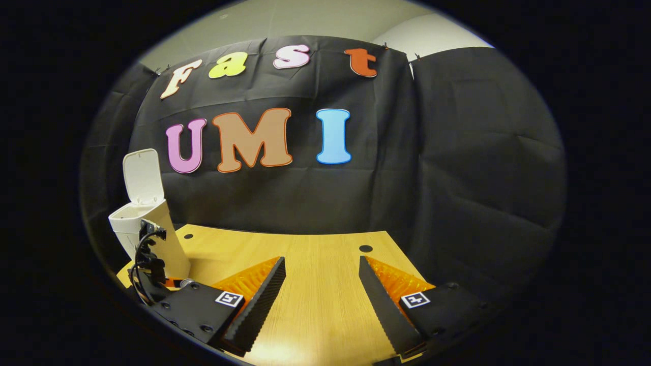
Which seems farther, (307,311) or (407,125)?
(407,125)

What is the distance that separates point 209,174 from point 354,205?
70.0cm

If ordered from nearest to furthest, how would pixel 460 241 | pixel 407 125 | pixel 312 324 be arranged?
1. pixel 312 324
2. pixel 460 241
3. pixel 407 125

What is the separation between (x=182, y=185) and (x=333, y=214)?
796mm

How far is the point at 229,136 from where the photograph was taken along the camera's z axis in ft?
1.994

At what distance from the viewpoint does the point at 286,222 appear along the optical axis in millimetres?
756

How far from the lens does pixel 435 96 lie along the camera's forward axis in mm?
562

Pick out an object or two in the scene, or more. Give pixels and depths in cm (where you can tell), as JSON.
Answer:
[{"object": "bin", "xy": [171, 243]}, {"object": "table", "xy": [315, 264], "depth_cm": 51.2}]

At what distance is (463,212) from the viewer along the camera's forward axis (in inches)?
21.58

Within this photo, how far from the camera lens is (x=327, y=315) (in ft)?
0.974

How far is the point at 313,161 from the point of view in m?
0.686

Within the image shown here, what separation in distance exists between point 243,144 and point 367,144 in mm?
537

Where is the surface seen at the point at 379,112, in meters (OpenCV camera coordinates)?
(0.274, -0.447, 0.640)

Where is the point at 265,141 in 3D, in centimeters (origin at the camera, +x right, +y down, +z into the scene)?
(-22.4, -27.3, 63.7)

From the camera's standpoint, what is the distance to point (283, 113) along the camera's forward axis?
608mm

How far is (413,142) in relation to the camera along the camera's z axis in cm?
70.3

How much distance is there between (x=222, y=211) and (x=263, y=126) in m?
0.485
